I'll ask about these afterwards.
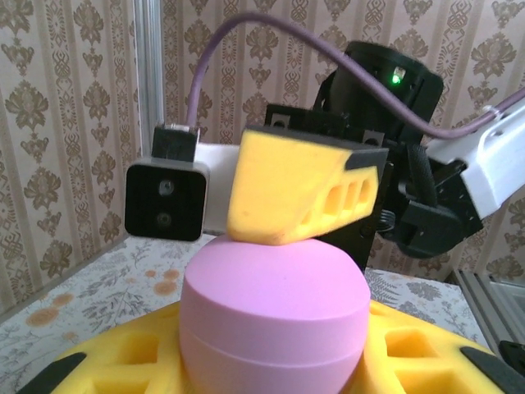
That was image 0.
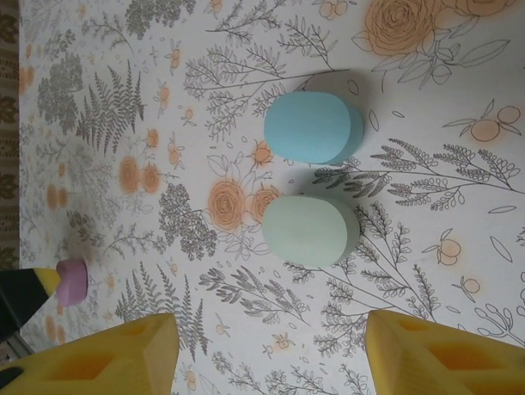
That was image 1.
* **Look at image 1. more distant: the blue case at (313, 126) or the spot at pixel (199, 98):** the spot at pixel (199, 98)
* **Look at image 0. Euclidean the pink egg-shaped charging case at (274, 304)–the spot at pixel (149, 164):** 5.0 inches
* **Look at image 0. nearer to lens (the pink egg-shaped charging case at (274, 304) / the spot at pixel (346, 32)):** the pink egg-shaped charging case at (274, 304)
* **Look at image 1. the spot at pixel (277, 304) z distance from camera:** 9.4 inches
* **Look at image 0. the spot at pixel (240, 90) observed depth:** 27.3 inches
